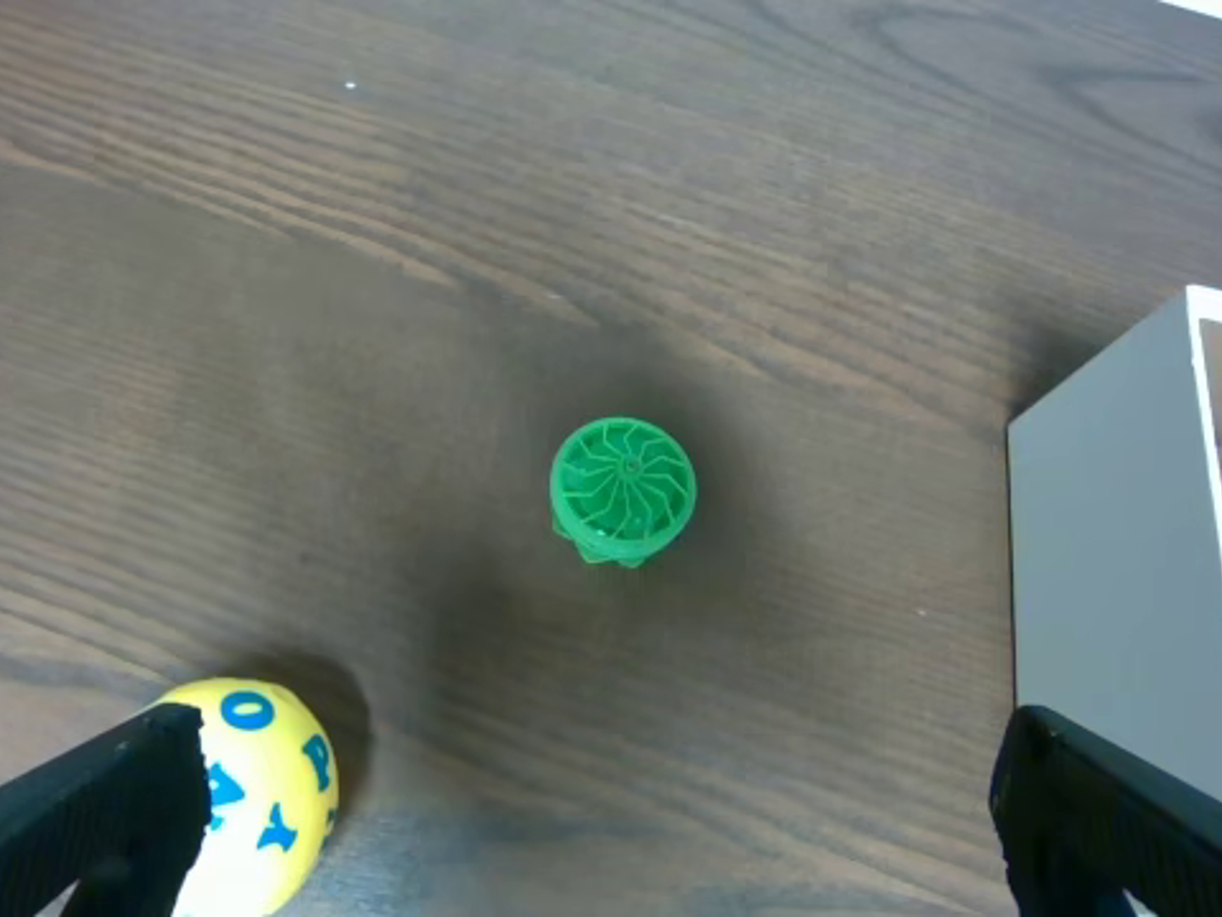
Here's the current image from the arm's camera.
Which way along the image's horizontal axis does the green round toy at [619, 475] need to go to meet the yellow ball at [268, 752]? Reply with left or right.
left
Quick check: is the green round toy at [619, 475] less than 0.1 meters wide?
Yes
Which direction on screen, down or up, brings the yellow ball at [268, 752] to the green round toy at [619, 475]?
up
